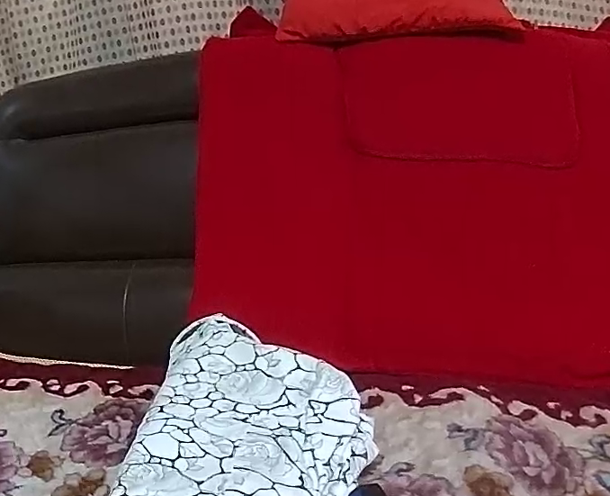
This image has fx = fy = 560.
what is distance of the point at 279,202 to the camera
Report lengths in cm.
~84.9cm
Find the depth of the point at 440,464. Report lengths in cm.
~56.8cm
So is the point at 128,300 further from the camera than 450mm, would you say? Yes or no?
yes
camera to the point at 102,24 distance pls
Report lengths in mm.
~1044mm
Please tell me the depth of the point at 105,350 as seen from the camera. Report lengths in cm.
~82.9cm
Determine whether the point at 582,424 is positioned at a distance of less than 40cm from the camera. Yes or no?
no
